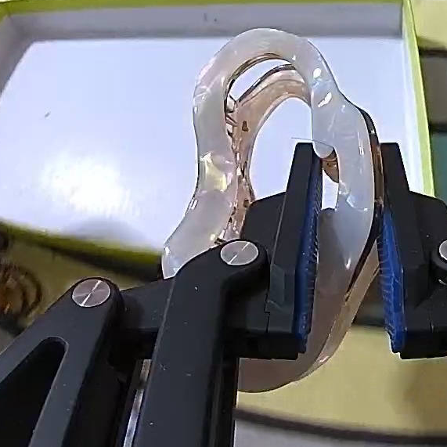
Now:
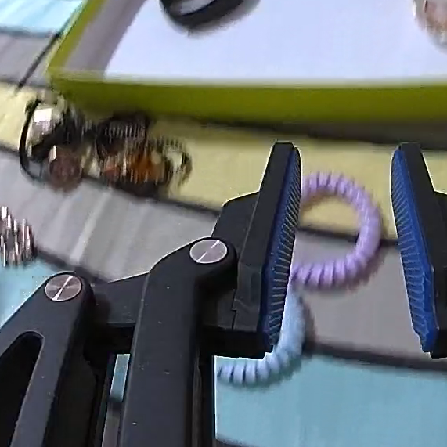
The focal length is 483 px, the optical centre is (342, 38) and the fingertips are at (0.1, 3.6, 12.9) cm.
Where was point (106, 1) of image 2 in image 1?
out of view
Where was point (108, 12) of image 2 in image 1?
out of view
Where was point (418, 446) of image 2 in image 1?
out of view
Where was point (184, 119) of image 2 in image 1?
[37, 245]
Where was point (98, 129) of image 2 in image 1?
out of view
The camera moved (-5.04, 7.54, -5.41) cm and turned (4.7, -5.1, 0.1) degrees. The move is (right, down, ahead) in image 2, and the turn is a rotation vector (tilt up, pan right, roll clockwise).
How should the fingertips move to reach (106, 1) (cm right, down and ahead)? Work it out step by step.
Same point in image 1: out of view, so can't triangulate
Depth ≈ 30.8 cm
Right of the camera ≈ -16.5 cm
Down from the camera ≈ -2.6 cm
Offset = (right, down, depth) − fingertips = (-16.5, -2.6, 30.8) − (0.1, 3.6, 12.9) = (-16.6, -6.2, 17.9) cm
Between the fingers? no
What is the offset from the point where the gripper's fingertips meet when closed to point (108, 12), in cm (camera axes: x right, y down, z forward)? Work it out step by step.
Same point in image 1: out of view, so can't triangulate
Depth ≈ 30.8 cm
Right of the camera ≈ -16.3 cm
Down from the camera ≈ -1.8 cm
Offset = (right, down, depth) − fingertips = (-16.3, -1.8, 30.8) − (0.1, 3.6, 12.9) = (-16.4, -5.4, 17.9) cm
Between the fingers? no
